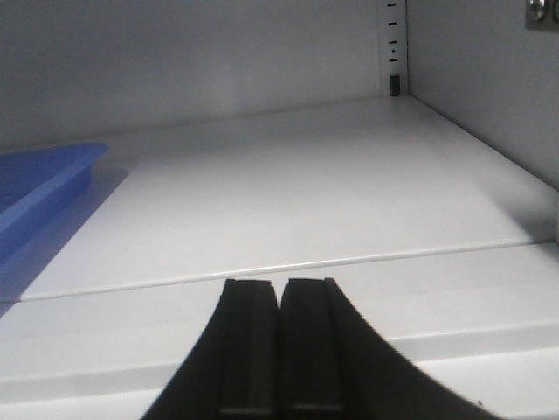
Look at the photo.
<question>From the camera, how far is pixel <431, 276>, in cm?</question>
<answer>21.0 cm</answer>
<question>Depth comparison between pixel <68, 387> and pixel <203, 17>: which is farther?</question>
<answer>pixel <203, 17></answer>
<question>How much distance separates the camera from pixel <9, 335>, in cm?</question>
<answer>18.8 cm</answer>
<question>How far is pixel <288, 341> from me, looking through this camera, in cm?</question>
<answer>9.5 cm</answer>
<question>What's the camera's distance to pixel <59, 59>, in cm?</question>
<answer>51.8 cm</answer>
<question>What distance is there between pixel <431, 276> and pixel <68, 387>, in cm?</question>
<answer>16.3 cm</answer>
<question>how far away is pixel <288, 341> from pixel <59, 59>
In cm, please.</question>
<answer>53.5 cm</answer>
<question>Distance of pixel <9, 335> relative to pixel <203, 17>, in cm?</question>
<answer>40.7 cm</answer>
